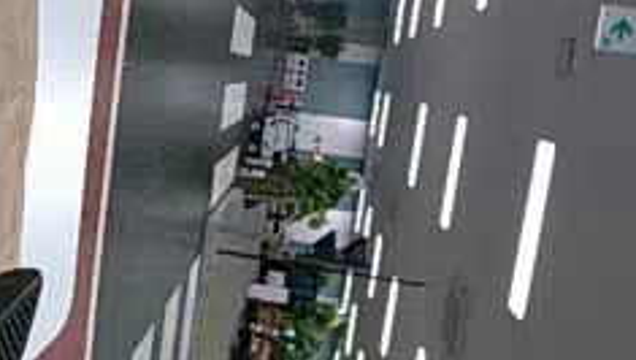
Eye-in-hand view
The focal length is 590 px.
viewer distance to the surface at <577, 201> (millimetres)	3706
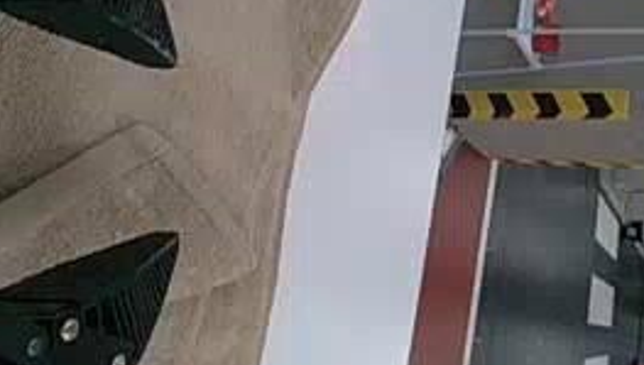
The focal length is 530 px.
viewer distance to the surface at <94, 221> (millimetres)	239
